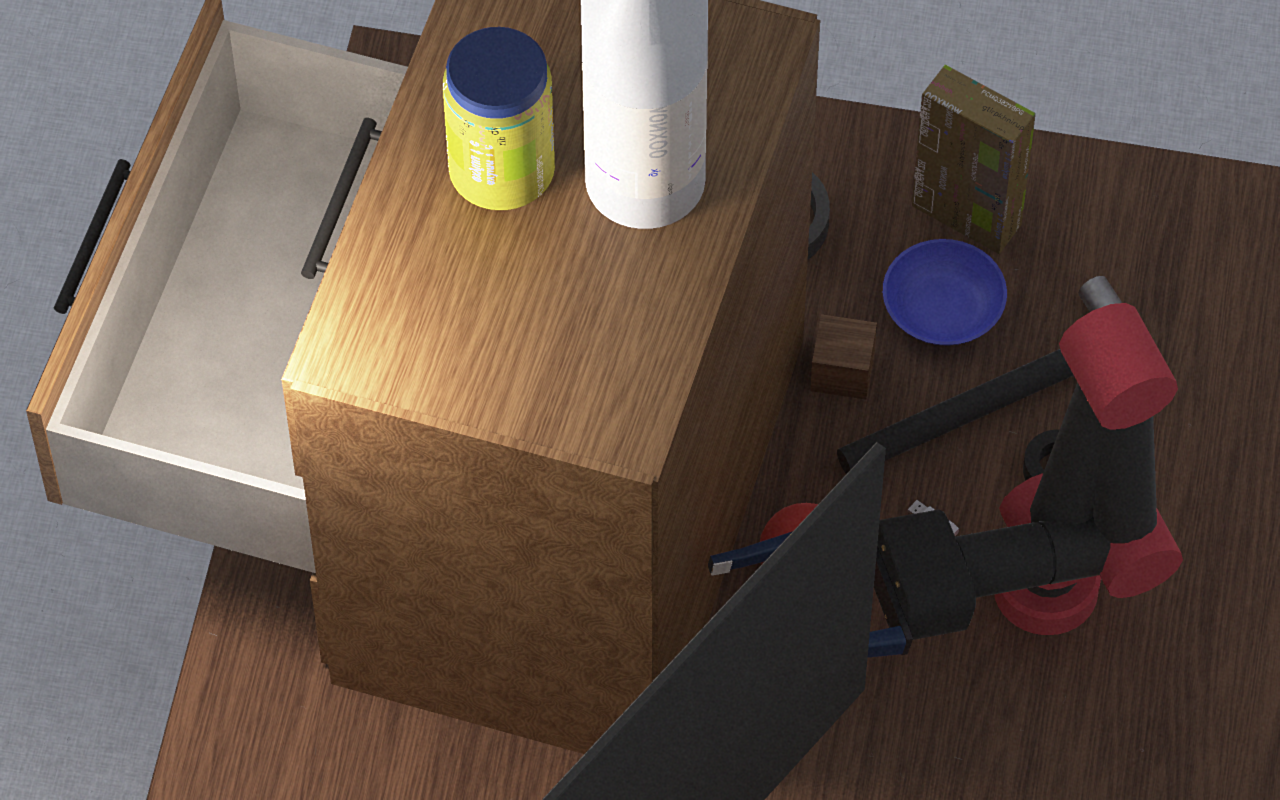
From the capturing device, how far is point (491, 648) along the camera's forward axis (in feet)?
11.448

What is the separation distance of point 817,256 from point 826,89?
916mm

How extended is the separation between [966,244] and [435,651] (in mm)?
615

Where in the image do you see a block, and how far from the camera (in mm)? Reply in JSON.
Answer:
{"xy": [843, 356], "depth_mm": 3732}

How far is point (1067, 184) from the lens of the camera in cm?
387.3

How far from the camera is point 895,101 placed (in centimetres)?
472.1

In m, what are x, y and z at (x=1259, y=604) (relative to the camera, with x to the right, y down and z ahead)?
(0.502, 0.166, 3.667)

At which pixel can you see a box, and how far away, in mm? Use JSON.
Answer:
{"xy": [972, 158], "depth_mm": 3745}

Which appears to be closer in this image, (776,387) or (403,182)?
(403,182)

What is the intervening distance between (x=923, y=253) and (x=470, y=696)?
57.1 centimetres

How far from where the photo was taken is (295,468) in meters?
3.359

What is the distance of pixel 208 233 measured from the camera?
3657 millimetres

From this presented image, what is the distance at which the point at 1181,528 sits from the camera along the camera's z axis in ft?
12.147

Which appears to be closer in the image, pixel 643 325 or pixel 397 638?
pixel 643 325

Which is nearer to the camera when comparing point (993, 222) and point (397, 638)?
point (397, 638)

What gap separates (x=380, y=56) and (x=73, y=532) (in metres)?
0.754

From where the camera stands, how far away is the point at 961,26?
15.646 feet

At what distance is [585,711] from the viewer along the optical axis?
11.593 ft

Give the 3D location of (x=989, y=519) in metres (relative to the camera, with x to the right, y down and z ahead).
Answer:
(0.286, 0.098, 3.707)
